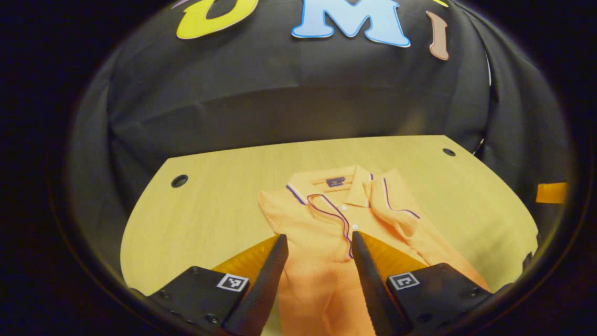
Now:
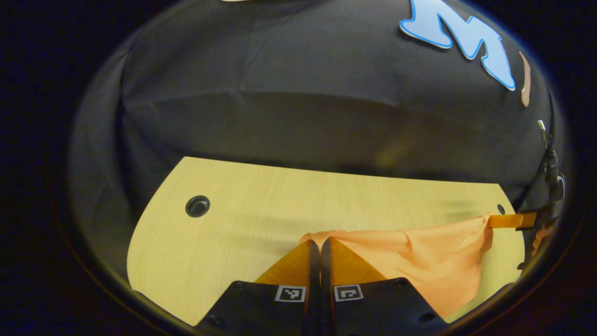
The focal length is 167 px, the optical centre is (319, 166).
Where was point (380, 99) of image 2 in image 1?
[287, 85]
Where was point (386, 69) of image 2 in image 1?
[286, 64]
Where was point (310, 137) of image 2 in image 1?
[249, 122]
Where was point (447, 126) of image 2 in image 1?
[352, 91]
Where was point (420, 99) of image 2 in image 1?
[319, 77]
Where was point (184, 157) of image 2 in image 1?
[168, 159]
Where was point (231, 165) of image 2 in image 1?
[202, 155]
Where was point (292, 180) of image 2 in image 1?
[243, 154]
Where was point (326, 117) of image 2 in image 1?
[255, 106]
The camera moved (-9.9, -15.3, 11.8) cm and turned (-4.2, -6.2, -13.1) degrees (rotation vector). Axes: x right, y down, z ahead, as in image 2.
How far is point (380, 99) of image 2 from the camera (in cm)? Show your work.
In image 1: (287, 85)
Lens distortion: too large to triangulate
Depth ≈ 28.8 cm
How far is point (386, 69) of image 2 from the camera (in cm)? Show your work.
In image 1: (286, 64)
Lens distortion: too large to triangulate
Depth ≈ 24.7 cm
